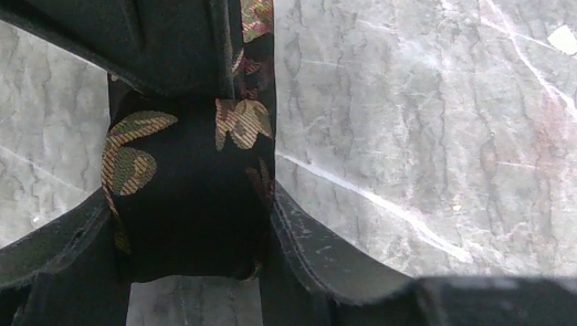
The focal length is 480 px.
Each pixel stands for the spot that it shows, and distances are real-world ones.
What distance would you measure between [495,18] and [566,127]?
43 millimetres

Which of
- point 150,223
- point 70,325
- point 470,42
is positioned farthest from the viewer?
point 470,42

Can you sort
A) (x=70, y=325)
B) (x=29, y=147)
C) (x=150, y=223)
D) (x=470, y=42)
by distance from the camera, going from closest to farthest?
(x=70, y=325), (x=150, y=223), (x=29, y=147), (x=470, y=42)

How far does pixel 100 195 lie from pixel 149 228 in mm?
16

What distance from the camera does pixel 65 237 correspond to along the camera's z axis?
0.087 meters

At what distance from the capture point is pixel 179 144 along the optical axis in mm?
107

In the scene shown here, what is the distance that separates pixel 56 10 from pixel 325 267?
0.078 m

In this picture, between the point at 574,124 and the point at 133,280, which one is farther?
the point at 574,124

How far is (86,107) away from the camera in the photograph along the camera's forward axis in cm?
15.1

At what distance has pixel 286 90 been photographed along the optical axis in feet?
0.524

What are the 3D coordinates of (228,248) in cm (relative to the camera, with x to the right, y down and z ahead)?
(-1.5, 2.1, 11.7)

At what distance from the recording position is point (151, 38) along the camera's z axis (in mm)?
102

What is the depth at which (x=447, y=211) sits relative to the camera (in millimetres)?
163

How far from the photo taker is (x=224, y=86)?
11.1cm

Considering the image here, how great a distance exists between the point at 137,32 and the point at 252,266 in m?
0.065

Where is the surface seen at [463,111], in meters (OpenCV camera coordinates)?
(0.057, -0.018, 0.167)

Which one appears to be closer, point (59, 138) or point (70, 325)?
point (70, 325)

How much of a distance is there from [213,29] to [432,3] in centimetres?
9.7

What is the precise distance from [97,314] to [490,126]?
134 millimetres

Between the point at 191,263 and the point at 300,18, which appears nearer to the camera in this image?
the point at 191,263

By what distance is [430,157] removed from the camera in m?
0.164

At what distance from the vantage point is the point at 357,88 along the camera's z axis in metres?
0.163

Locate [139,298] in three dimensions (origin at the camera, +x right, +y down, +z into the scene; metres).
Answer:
(-0.047, 0.043, 0.148)
